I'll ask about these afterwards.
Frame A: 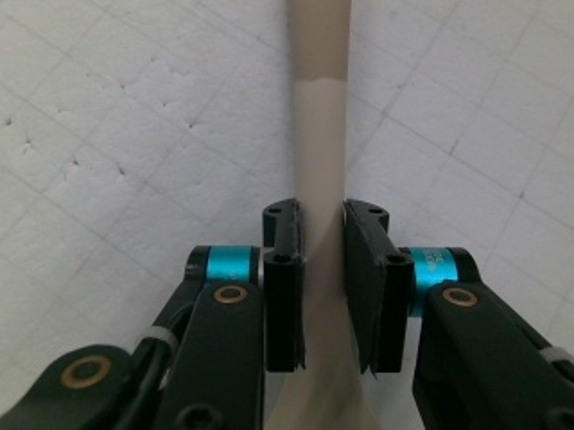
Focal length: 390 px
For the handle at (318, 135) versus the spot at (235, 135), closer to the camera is the handle at (318, 135).
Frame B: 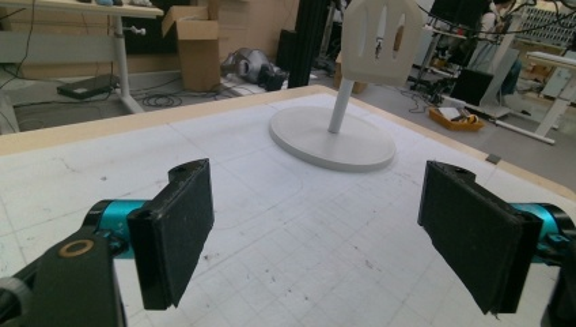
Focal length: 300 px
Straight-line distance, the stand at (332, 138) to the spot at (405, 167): 120 millimeters.
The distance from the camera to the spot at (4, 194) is 272 millimeters.
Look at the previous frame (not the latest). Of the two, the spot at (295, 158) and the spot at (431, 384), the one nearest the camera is the spot at (431, 384).
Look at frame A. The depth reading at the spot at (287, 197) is 101 millimeters.
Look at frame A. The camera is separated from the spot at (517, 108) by 124 millimeters.
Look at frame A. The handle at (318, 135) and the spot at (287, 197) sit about 18 millimeters from each other.
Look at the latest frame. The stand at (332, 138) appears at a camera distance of 467 millimeters.
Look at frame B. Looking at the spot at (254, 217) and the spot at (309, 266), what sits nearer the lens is the spot at (309, 266).
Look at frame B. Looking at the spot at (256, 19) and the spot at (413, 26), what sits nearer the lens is the spot at (413, 26).
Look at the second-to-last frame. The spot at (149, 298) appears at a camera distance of 109 millimeters.
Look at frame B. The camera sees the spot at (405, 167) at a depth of 448 millimeters.
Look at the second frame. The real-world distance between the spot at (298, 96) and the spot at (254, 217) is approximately 431 millimeters.
